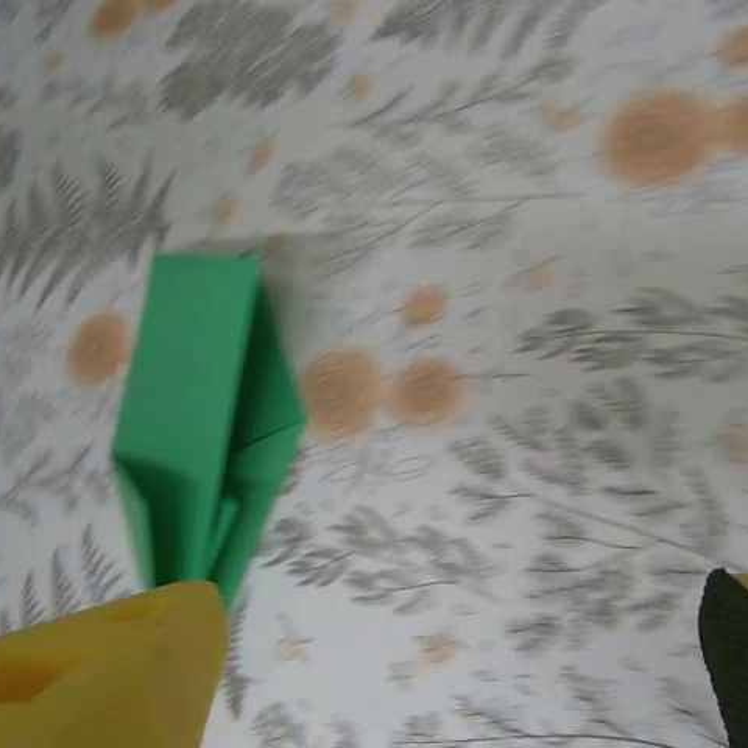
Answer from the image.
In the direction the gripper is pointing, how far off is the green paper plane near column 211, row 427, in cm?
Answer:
14.5 centimeters forward.
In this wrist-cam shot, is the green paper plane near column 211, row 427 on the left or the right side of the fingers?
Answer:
The answer is left.
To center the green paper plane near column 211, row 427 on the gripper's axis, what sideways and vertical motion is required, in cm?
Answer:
The gripper should go 10.1 centimeters left and 5.2 centimeters down.
